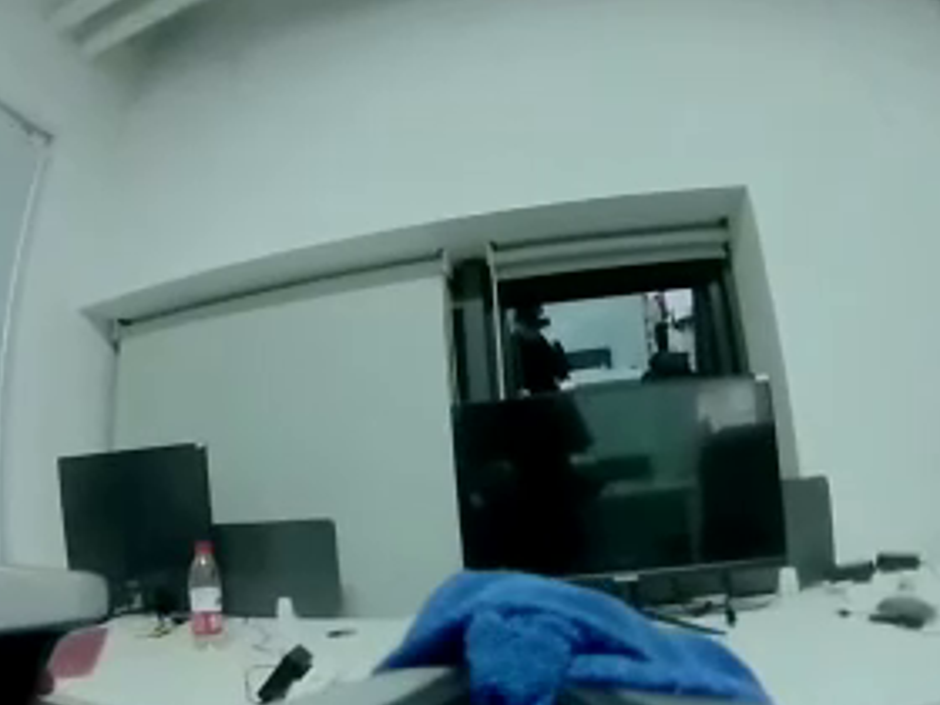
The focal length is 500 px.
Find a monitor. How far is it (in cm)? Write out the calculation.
Pixel: (636, 478)
Endpoints: (461, 490), (776, 468)
Span in the image = sqrt((776 - 461)^2 + (490 - 468)^2) = 316 px
Real span ≈ 59.8 cm
Depth = focal length * real span / span in the image = 500 * 59.8 / 316 = 94.6 cm
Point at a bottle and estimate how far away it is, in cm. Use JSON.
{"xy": [203, 589], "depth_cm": 91.7}
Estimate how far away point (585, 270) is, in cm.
144.2
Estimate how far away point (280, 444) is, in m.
1.420
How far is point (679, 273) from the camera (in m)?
1.470
